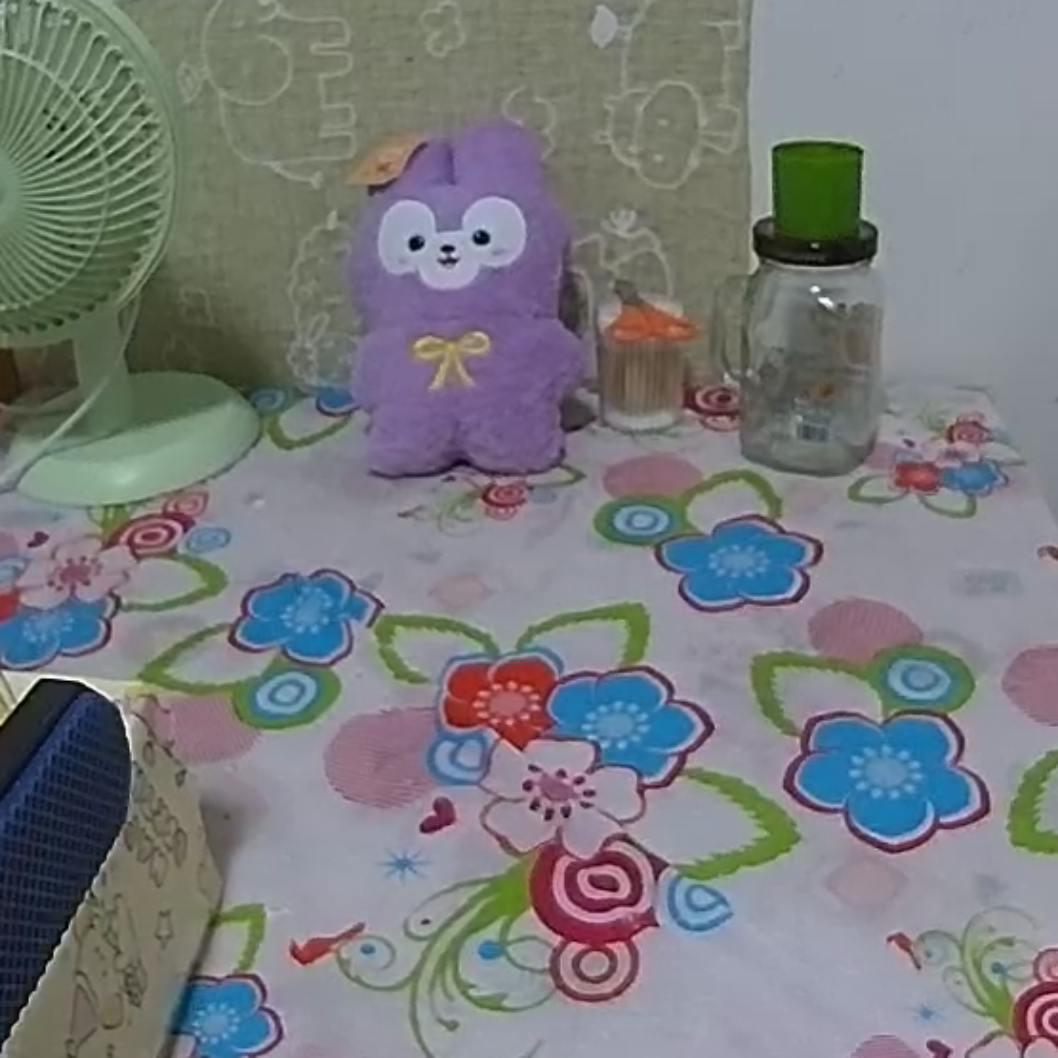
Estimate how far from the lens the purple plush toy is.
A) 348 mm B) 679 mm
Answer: B) 679 mm
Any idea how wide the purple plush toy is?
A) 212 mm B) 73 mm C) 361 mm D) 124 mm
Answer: D) 124 mm
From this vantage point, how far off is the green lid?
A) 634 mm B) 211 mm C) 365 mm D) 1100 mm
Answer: A) 634 mm
